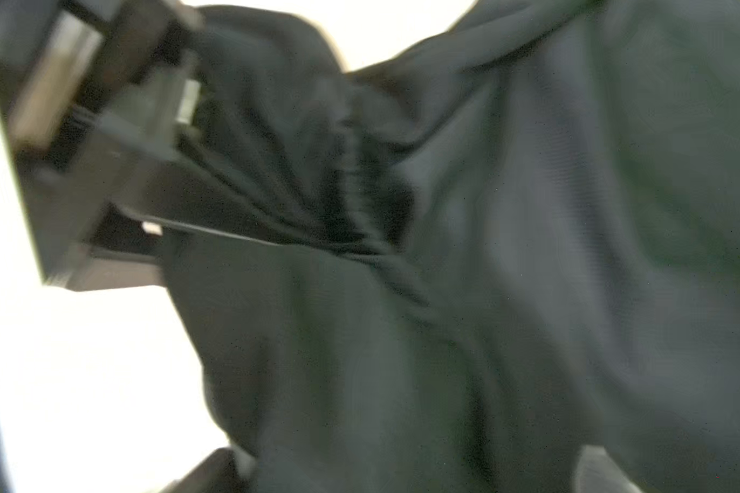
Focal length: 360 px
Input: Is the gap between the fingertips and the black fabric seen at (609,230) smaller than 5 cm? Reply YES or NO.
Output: NO
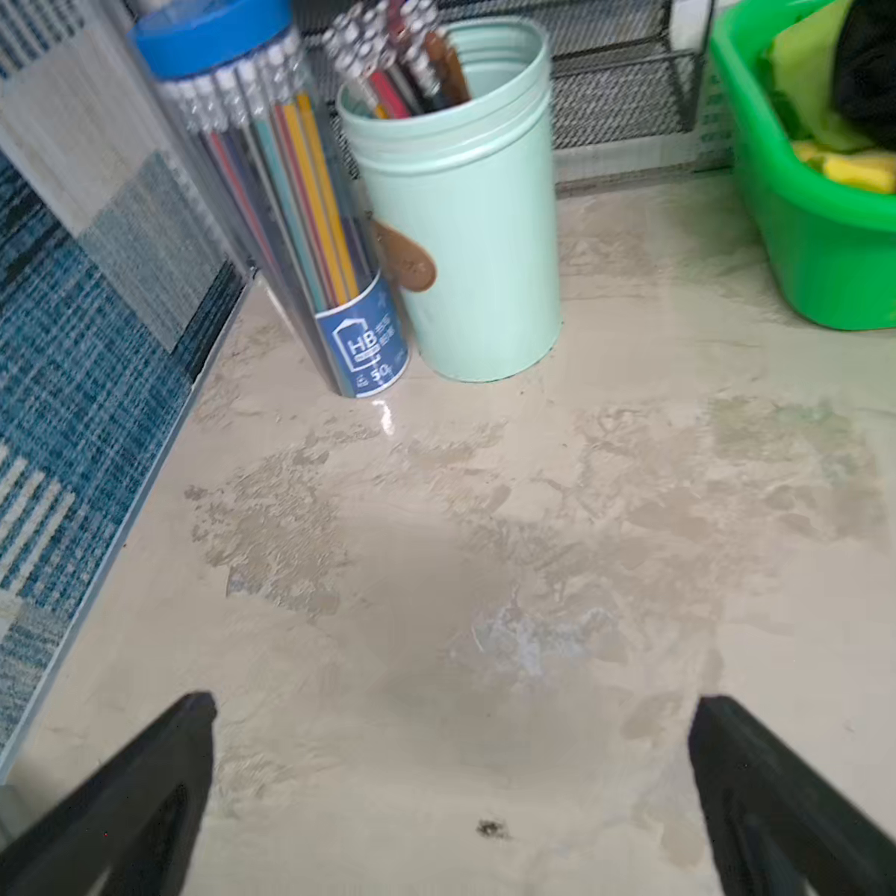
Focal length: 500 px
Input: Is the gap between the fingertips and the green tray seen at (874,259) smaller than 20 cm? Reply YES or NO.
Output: NO
